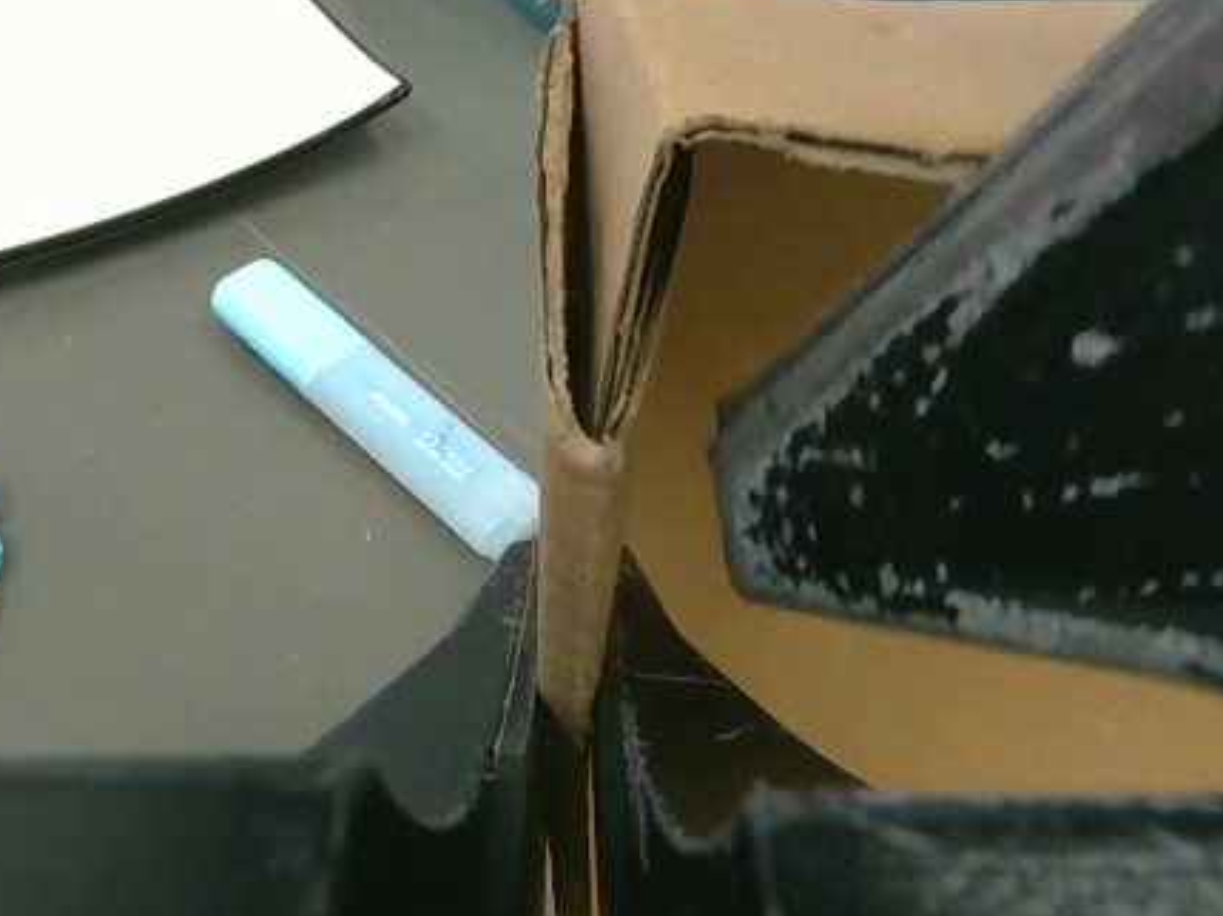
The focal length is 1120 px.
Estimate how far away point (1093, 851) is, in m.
0.032
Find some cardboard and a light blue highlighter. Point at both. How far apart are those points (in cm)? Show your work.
Cardboard: pixel (891, 143), depth ≈ 6.8 cm
Light blue highlighter: pixel (374, 402), depth ≈ 29.0 cm
Gap in the image plane ≈ 7.0 cm
Depth gap = 29.0 - 6.8 = 22.2 cm
Distance = sqrt(gap in the image plane^2 + depth gap^2) = sqrt(7.0^2 + 22.2^2) = 23.3 cm
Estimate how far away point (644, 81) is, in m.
0.077
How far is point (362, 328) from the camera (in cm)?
32.9
